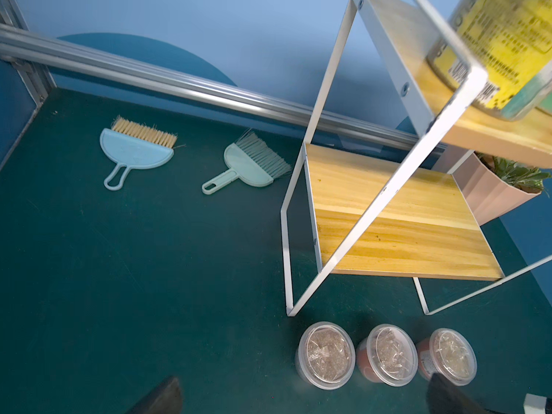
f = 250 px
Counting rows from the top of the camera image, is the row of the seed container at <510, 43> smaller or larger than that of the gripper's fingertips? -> The row number is smaller for the seed container at <510, 43>.
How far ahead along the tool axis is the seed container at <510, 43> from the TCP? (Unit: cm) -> Approx. 10.1 cm.
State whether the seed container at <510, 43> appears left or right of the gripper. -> That's right.
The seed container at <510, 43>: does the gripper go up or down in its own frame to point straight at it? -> You'd move up.
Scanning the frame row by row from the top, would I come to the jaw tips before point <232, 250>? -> No.
